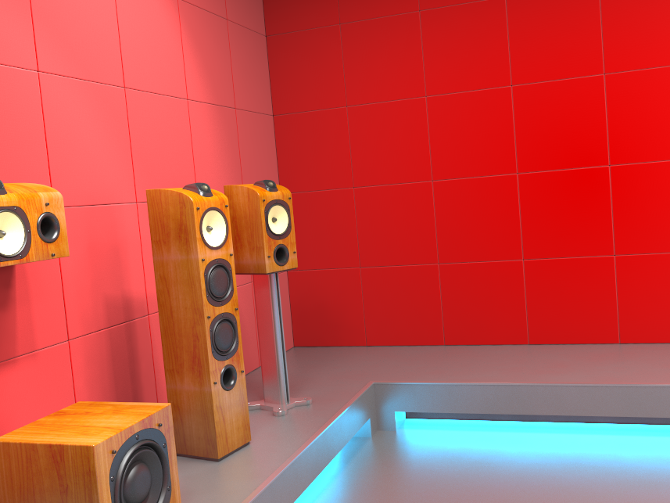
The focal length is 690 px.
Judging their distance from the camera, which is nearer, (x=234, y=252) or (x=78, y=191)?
(x=78, y=191)

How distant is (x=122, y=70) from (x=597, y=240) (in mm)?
2623

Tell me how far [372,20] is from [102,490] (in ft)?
10.3

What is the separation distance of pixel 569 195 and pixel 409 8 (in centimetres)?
144

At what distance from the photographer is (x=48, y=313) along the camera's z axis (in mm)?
2558

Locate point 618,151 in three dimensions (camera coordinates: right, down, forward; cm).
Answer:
(156, -55, 375)

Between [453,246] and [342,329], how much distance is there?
0.90 metres

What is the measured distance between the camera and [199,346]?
2.62 m

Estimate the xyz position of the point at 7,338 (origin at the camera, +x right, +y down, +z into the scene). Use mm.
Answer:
(-1102, 292, 2380)

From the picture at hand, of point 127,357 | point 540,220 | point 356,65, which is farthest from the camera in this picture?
point 356,65

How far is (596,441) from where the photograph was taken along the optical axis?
10.2 feet

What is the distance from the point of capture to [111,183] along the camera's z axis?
292cm

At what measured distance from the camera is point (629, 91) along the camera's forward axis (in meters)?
3.69

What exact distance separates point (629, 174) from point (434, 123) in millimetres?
1132

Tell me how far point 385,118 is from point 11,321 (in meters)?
2.49

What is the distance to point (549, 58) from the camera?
3819 mm

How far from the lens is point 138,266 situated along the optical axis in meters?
3.07

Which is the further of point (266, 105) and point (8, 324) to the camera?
point (266, 105)

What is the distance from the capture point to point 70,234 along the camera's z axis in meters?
2.68

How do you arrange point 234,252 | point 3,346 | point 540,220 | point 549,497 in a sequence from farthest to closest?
point 540,220
point 234,252
point 549,497
point 3,346

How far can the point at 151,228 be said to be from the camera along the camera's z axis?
267 cm

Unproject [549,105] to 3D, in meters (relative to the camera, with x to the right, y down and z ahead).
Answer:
(1.20, -0.82, 3.85)

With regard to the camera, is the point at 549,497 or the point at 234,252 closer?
the point at 549,497
